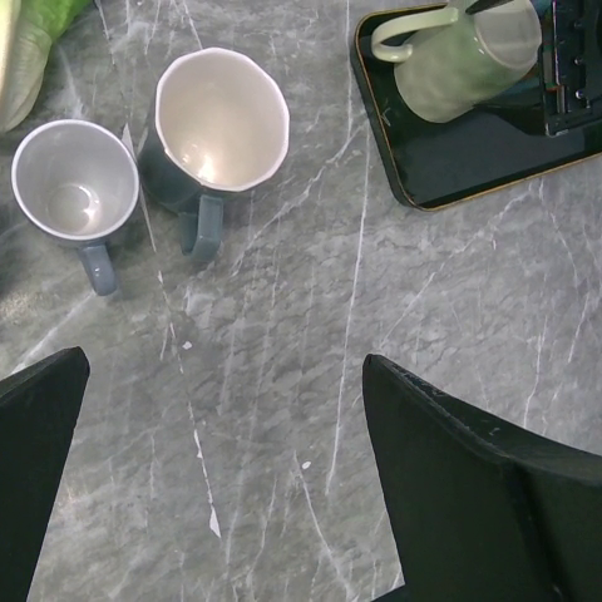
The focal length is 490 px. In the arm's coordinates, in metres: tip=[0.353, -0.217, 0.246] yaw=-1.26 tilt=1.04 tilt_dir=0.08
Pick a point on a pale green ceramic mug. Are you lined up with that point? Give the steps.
Pale green ceramic mug: pixel (462, 59)
Going straight down, the gripper lands at: (122, 359)
Error right in the image ≈ 0.247 m
Error up in the image ≈ 0.244 m
Image right, in the arm's axes = (cos(yaw), sin(yaw)) = (cos(-1.26), sin(-1.26)) = (0.306, -0.952)
Image up, in the arm's axes = (-sin(yaw), cos(yaw)) = (0.952, 0.306)
Move = error right × image right + error up × image up = 0.247 × (0.306, -0.952) + 0.244 × (0.952, 0.306) = (0.308, -0.160) m
New position = tip + move = (0.353, -0.217) + (0.308, -0.160) = (0.661, -0.377) m
Distance to move = √(0.308² + (-0.160)²) = 0.347 m
Lined up (within 0.02 m)? 0.347 ≥ 0.02, so no
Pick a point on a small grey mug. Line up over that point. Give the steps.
Small grey mug: pixel (74, 174)
Going straight down, the gripper lands at: (122, 359)
Error right in the image ≈ -0.042 m
Error up in the image ≈ 0.125 m
Image right, in the arm's axes = (cos(yaw), sin(yaw)) = (cos(-1.26), sin(-1.26)) = (0.306, -0.952)
Image up, in the arm's axes = (-sin(yaw), cos(yaw)) = (0.952, 0.306)
Move = error right × image right + error up × image up = -0.042 × (0.306, -0.952) + 0.125 × (0.952, 0.306) = (0.106, 0.078) m
New position = tip + move = (0.353, -0.217) + (0.106, 0.078) = (0.459, -0.139) m
Distance to move = √(0.106² + 0.078²) = 0.132 m
Lined up before moving (within 0.02 m)? 0.132 ≥ 0.02, so no
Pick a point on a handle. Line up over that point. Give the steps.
Handle: pixel (439, 18)
Going straight down, the gripper lands at: (122, 359)
Error right in the image ≈ 0.228 m
Error up in the image ≈ 0.278 m
Image right, in the arm's axes = (cos(yaw), sin(yaw)) = (cos(-1.26), sin(-1.26)) = (0.306, -0.952)
Image up, in the arm's axes = (-sin(yaw), cos(yaw)) = (0.952, 0.306)
Move = error right × image right + error up × image up = 0.228 × (0.306, -0.952) + 0.278 × (0.952, 0.306) = (0.334, -0.132) m
New position = tip + move = (0.353, -0.217) + (0.334, -0.132) = (0.687, -0.349) m
Distance to move = √(0.334² + (-0.132)²) = 0.359 m
Lined up before moving (within 0.02 m)? 0.359 ≥ 0.02, so no
